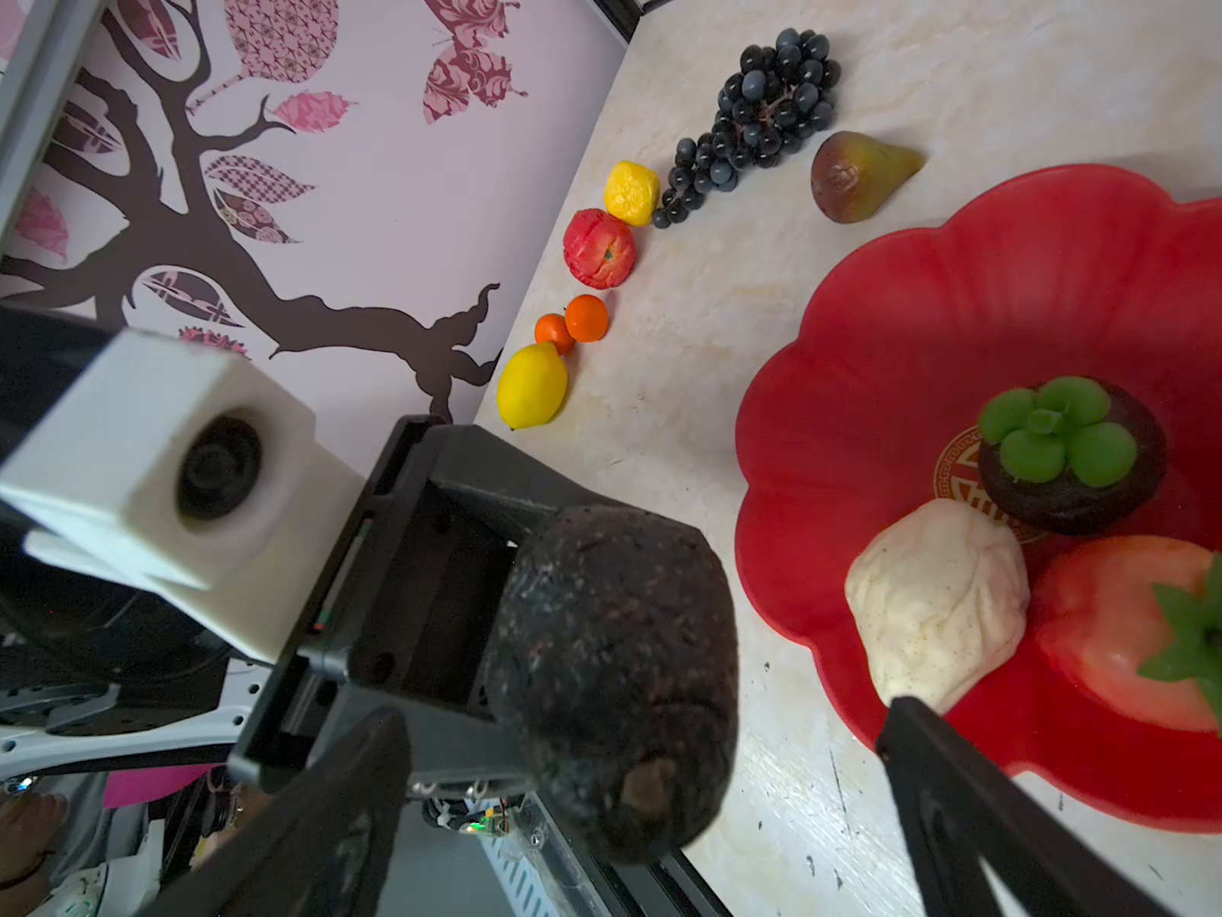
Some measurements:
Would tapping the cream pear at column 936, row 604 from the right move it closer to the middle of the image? yes
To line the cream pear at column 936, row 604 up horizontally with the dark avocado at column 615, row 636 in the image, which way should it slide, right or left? left
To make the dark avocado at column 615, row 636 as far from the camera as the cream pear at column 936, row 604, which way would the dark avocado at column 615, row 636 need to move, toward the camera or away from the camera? away from the camera
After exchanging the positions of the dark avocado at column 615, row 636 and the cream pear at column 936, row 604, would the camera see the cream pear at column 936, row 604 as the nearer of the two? yes
